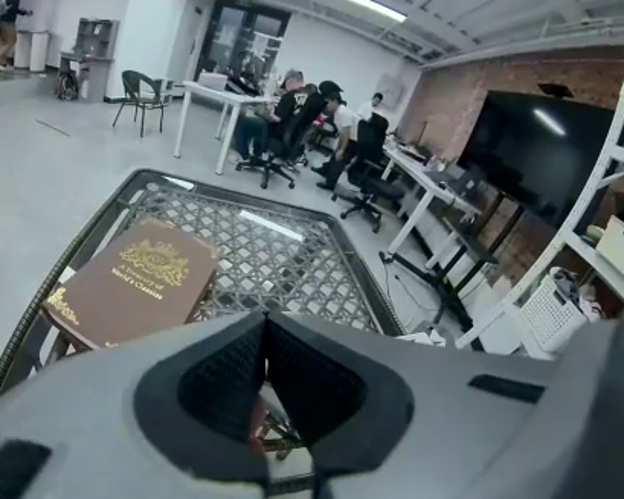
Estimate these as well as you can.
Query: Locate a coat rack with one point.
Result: not visible
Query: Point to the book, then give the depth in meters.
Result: (133, 280), 0.24m
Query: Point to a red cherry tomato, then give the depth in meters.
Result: not in frame
